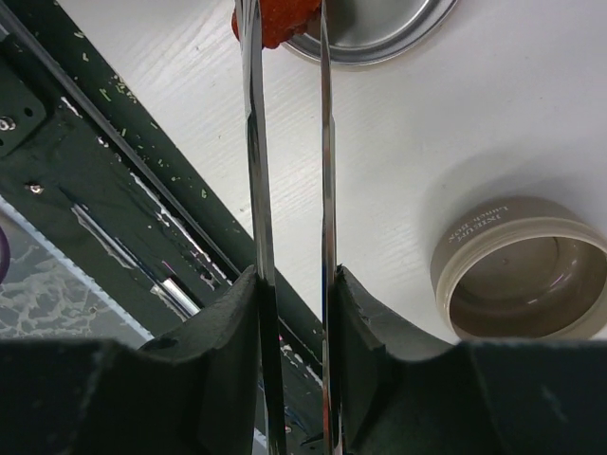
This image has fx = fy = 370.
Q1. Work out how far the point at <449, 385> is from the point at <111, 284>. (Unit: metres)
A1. Somewhere around 0.364 m.

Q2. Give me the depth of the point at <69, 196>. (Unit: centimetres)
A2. Looks like 29.9 cm.

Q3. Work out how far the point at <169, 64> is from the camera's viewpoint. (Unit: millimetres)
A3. Depth: 245 mm.

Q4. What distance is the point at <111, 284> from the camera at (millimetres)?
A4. It's 341 mm away.

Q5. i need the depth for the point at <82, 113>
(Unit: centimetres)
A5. The depth is 27.0 cm.

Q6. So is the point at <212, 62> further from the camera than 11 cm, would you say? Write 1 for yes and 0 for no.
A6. 1

